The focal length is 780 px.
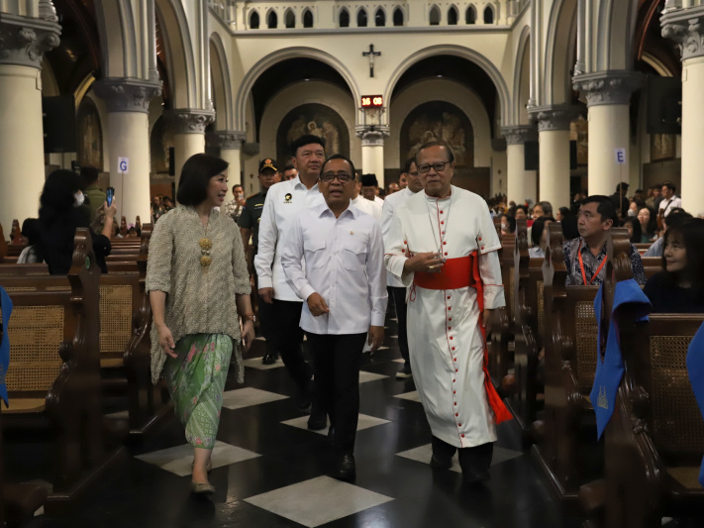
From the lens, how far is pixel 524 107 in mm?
22985

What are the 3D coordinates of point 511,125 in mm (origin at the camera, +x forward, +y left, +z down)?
(23068, -4722, -4105)

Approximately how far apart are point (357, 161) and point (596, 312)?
1038 inches

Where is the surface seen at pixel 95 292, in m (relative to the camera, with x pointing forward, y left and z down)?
(4.10, 1.34, 0.15)

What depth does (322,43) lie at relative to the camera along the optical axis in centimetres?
2338

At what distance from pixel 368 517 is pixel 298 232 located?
1.57 m

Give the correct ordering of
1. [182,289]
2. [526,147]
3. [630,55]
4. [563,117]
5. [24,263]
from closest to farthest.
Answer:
[182,289] < [24,263] < [630,55] < [563,117] < [526,147]

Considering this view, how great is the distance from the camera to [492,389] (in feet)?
13.2

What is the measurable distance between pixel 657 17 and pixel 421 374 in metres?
18.2

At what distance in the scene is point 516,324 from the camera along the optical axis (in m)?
5.20

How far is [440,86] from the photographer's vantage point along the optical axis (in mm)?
29030

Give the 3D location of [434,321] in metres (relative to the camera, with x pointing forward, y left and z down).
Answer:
(4.03, -0.43, 0.30)

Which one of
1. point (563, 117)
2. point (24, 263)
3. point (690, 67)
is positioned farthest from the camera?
point (563, 117)

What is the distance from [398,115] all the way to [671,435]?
26.9 metres

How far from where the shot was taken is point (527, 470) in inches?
163

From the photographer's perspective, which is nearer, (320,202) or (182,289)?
(182,289)

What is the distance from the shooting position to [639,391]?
2.71 meters

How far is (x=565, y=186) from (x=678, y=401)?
51.2 ft

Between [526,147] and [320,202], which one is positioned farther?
[526,147]

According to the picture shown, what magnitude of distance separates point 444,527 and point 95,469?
1.84 metres

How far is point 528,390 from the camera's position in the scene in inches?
186

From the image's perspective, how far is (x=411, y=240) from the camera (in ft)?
13.7

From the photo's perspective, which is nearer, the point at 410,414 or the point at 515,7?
the point at 410,414
